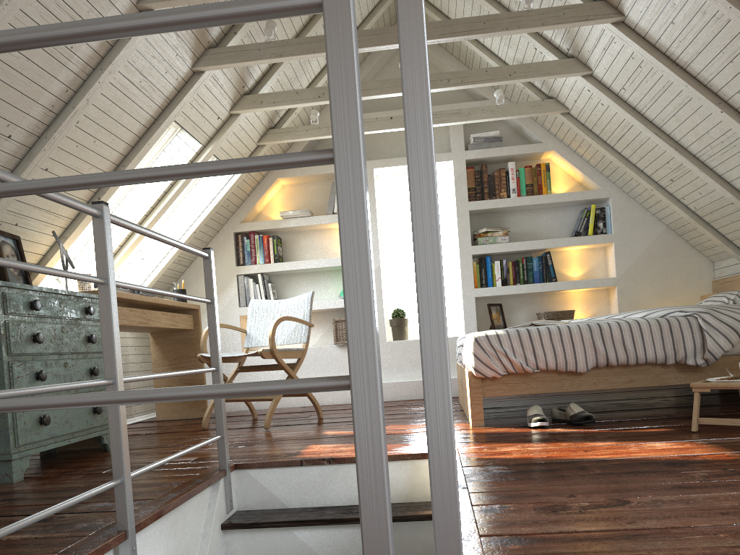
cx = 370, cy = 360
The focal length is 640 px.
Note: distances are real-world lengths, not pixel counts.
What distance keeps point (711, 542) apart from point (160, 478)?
1769mm

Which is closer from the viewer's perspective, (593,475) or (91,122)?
(593,475)

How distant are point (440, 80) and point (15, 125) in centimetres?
224

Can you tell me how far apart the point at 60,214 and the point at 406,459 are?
2.18 metres

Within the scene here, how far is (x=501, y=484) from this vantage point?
1785mm

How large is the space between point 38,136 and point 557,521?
2586 mm

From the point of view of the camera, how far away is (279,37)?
12.0ft

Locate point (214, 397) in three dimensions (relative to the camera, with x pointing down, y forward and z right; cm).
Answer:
(4, 71, -17)

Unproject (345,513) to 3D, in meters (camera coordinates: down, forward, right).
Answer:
(0.56, 2.32, -0.09)

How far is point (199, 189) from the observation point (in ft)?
14.7

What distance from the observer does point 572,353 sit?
2912 millimetres

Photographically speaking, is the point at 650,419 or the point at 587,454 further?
the point at 650,419

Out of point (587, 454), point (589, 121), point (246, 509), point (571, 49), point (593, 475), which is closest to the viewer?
point (593, 475)

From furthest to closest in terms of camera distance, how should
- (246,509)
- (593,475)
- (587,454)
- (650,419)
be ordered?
(650,419) → (246,509) → (587,454) → (593,475)

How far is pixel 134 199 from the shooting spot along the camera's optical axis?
387 cm

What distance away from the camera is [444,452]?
741 mm

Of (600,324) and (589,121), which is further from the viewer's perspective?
(589,121)

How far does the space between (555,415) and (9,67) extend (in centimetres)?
264

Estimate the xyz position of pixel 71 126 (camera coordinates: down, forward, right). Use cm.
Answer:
(-101, 274, -129)

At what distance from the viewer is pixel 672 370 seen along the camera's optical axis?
2.93 metres

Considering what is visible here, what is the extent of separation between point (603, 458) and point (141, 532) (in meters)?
1.43

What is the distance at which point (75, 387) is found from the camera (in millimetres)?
1414

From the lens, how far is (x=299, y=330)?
3908 mm
